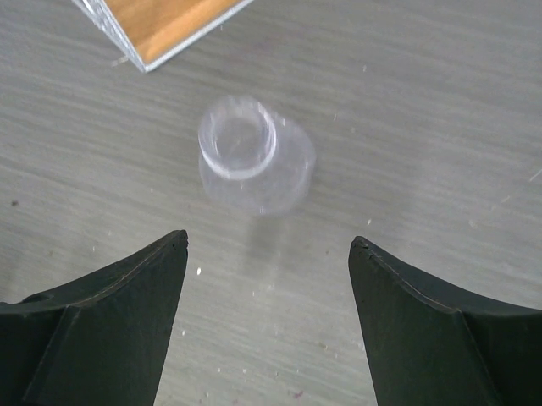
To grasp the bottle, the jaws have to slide left.
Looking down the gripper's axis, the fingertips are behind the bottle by 0.17 m.
